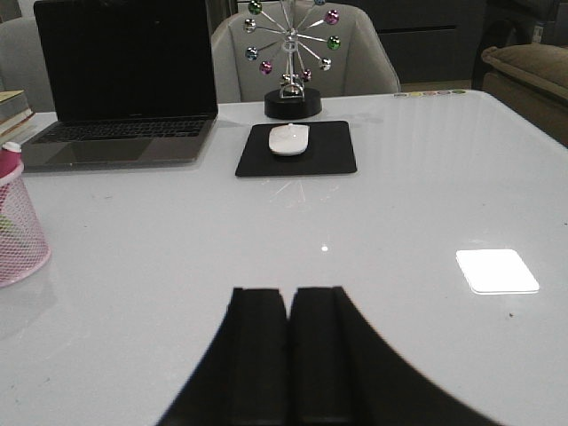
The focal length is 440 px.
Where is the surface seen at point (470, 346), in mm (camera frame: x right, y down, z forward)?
(135, 102, 314)

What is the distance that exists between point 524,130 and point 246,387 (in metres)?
0.70

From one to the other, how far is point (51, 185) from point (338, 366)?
0.60m

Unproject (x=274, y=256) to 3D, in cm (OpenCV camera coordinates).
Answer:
(-0.6, 5.2, 42.1)

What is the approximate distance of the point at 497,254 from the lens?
404 mm

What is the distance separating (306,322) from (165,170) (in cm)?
54.3

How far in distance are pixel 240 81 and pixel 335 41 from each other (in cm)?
33.2

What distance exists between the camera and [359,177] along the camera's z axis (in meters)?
0.56

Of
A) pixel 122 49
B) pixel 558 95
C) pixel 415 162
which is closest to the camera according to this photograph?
pixel 415 162

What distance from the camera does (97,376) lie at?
31.3 cm

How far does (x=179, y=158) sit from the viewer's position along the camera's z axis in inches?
24.63

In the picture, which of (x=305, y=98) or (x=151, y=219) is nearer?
(x=151, y=219)

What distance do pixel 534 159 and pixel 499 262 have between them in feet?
0.81

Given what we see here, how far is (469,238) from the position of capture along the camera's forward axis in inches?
16.88

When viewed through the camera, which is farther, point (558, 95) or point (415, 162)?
point (558, 95)

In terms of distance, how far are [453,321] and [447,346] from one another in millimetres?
27

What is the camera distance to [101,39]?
766 millimetres

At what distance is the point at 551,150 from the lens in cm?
59.3

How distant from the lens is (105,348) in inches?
13.19

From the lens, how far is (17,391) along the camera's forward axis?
0.30 meters

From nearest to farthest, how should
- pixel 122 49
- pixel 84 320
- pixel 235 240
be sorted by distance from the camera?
pixel 84 320, pixel 235 240, pixel 122 49

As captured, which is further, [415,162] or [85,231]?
[415,162]

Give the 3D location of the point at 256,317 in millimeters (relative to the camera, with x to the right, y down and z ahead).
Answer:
(-6, 27, 102)
